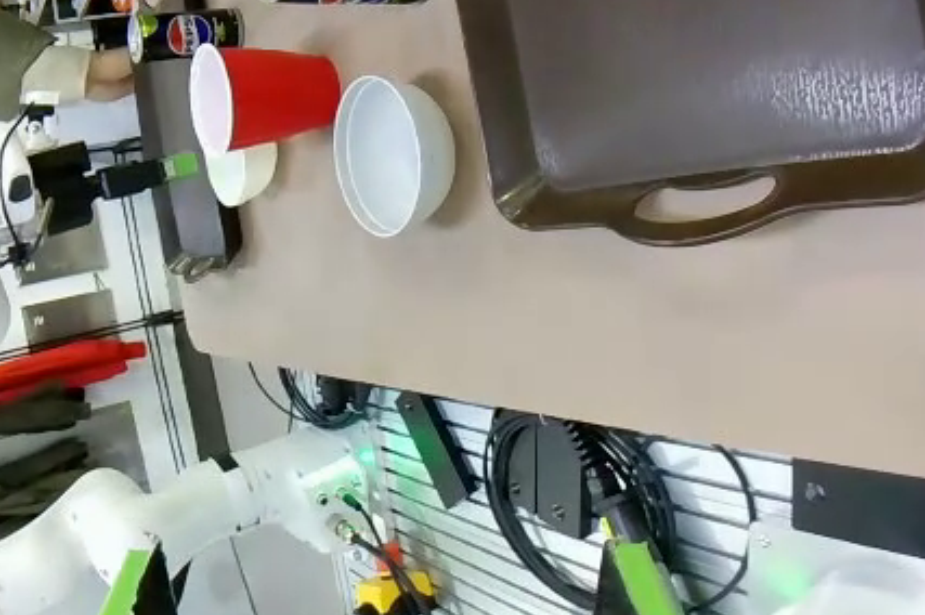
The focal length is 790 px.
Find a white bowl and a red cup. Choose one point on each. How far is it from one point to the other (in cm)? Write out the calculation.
White bowl: pixel (371, 154), depth ≈ 58.5 cm
Red cup: pixel (256, 98), depth ≈ 59.9 cm
Offset across the image ≈ 10.5 cm
Depth offset = 59.9 - 58.5 = 1.4 cm
Straight-line distance = √(offset across the image² + depth offset²) = √(10.5² + 1.4²) = 10.6 cm
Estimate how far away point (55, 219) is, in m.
0.729
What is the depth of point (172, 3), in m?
0.905
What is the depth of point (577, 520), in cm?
70.8
